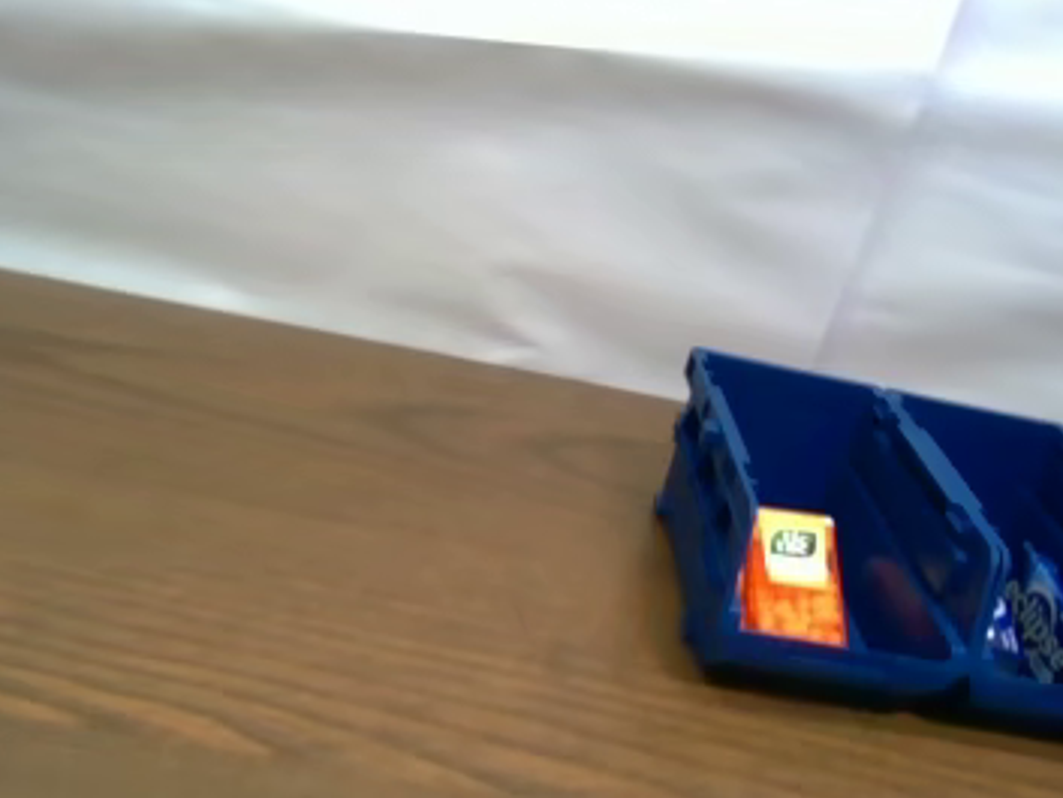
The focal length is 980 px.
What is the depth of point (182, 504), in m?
0.43
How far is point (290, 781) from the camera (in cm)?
31.1
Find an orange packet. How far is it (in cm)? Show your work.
Location: (790, 597)
Endpoints: (742, 578), (838, 578)
Apparent span = 838 − 742 = 96 px
Physical span ≈ 3.9 cm
Distance = focal length × physical span ÷ apparent span = 980 × 3.9 ÷ 96 = 39.8 cm
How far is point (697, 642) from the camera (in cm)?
39.5
